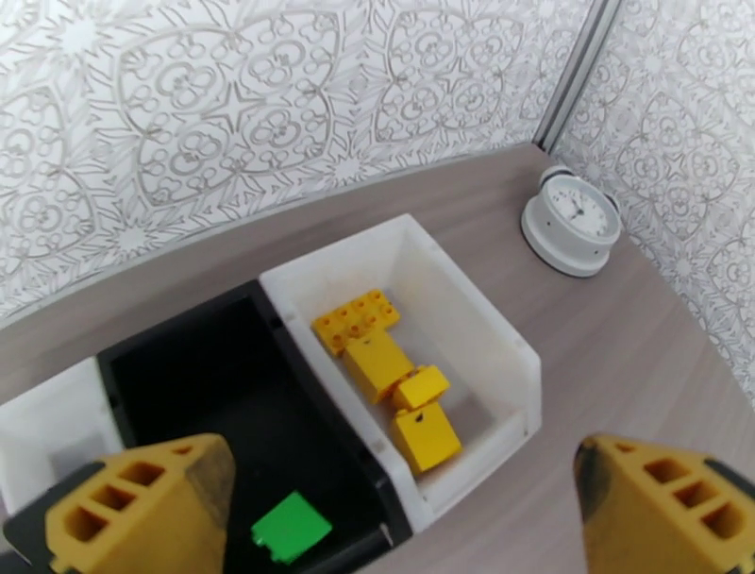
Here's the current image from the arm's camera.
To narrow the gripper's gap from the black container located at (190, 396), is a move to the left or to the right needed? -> left
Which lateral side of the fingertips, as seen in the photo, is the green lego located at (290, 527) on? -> left
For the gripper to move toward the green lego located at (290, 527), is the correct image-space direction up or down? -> down
